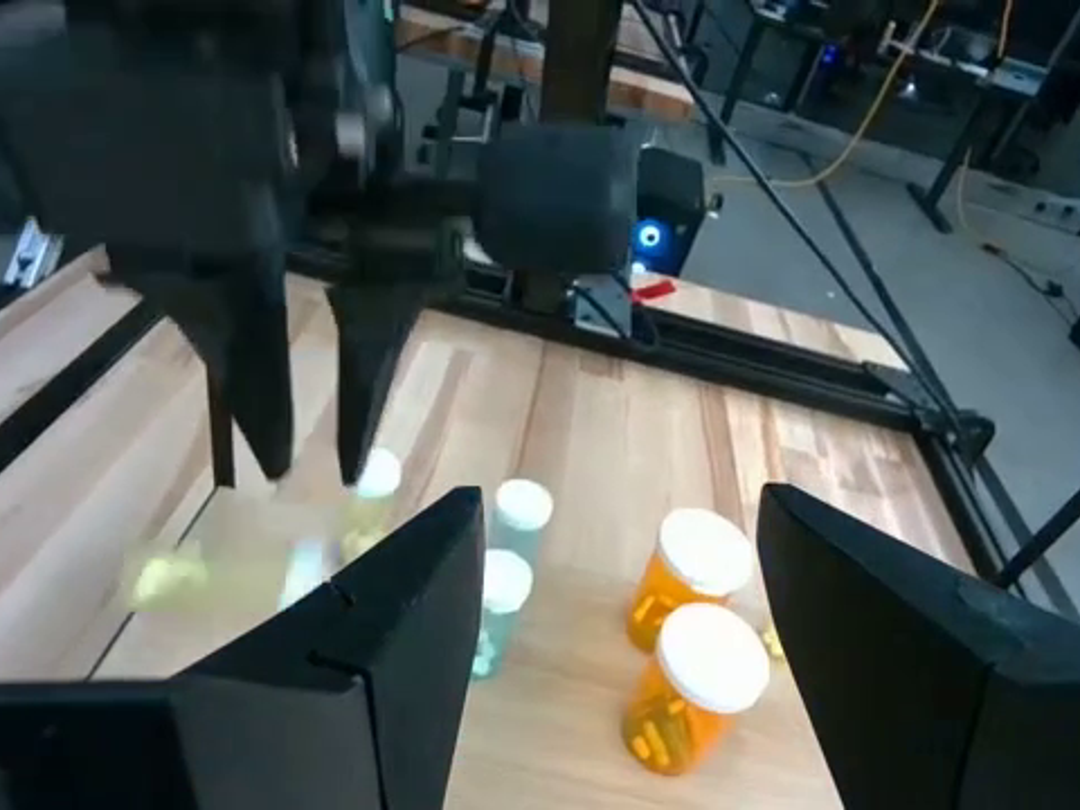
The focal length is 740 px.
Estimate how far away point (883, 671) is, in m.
0.074
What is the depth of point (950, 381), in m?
2.500
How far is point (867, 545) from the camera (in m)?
0.083
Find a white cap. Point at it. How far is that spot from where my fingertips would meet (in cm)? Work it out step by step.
Where the fingertips would meet: at (637, 524), depth ≈ 10.9 cm
White cap: at (712, 653), depth ≈ 28.7 cm
Forward = object depth − fingertip depth = 28.7 − 10.9 = 17.8 cm
Right of the fingertips ≈ 4.7 cm
Down from the fingertips ≈ 8.1 cm
Total distance = √(forward² + right² + down²) = √(17.8² + 4.7² + 8.1²) = 20.1 cm
